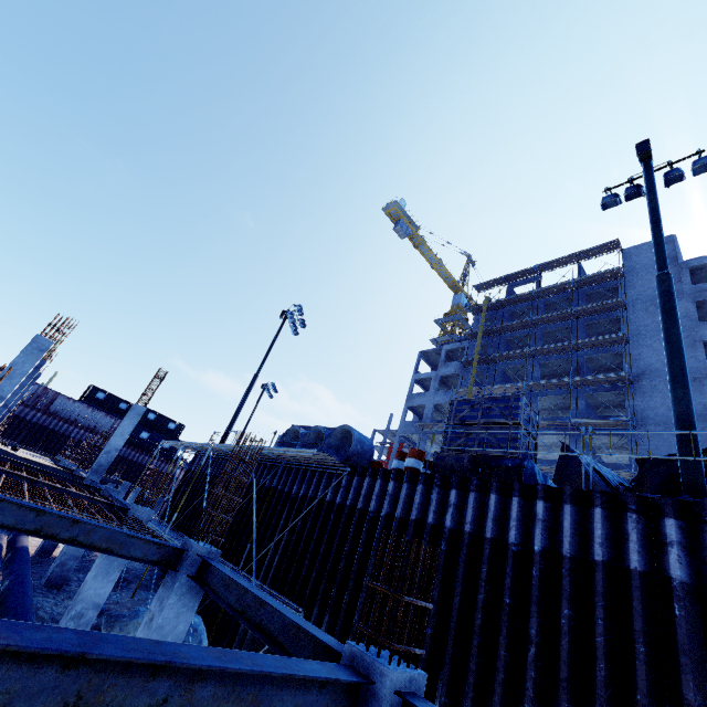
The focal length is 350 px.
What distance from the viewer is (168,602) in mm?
6371

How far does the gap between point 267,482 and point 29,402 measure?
122ft

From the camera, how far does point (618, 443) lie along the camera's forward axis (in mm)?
29859

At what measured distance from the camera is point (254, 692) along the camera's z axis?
2.67 meters

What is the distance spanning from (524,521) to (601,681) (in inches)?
97.2

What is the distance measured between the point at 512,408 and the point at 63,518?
10.0m

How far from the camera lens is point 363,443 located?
13367 millimetres

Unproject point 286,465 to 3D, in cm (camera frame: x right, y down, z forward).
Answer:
(-263, 441, 1391)

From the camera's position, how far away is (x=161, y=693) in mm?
2283

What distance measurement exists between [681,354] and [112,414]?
161ft

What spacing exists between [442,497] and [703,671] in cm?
482

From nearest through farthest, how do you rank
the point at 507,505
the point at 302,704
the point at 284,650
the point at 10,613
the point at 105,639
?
1. the point at 105,639
2. the point at 302,704
3. the point at 284,650
4. the point at 507,505
5. the point at 10,613

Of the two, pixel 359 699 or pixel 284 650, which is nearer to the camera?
pixel 359 699

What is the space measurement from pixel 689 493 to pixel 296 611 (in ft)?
30.2

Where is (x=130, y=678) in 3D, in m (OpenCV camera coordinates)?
(-1.38, 2.01, 2.19)

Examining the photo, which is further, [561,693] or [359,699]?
[561,693]

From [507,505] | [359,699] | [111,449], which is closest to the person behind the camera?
[359,699]

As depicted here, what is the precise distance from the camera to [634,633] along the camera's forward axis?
534 centimetres

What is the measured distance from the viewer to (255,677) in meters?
2.69

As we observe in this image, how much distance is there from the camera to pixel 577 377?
101 feet

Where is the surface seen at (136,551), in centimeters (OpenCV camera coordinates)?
(-393, 359, 640)

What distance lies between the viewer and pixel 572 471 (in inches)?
427

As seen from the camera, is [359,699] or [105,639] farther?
[359,699]
